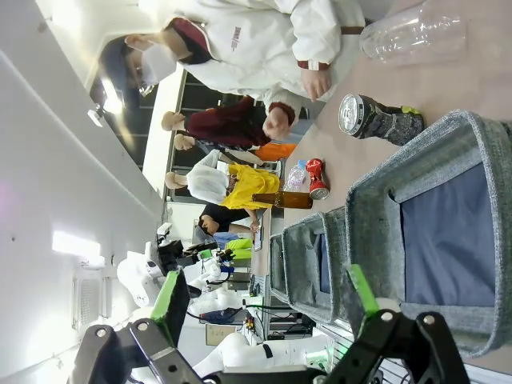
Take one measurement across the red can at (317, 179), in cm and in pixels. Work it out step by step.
Actual span ≈ 12.0 cm
Opposite edges: (314, 158), (320, 199)
Span in pixels = √((320 - 314)² + (199 - 158)²) = 41 px
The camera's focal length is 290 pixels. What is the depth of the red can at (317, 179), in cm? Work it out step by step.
Depth = focal length × actual span / span in pixels = 290 × 12.0 / 41 = 84.9 cm
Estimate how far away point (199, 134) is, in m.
2.155
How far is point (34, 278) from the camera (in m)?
1.701
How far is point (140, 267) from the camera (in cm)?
82.6
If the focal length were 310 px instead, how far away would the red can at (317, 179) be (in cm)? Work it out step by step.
Depth = focal length × actual span / span in pixels = 310 × 12.0 / 41 = 90.7 cm
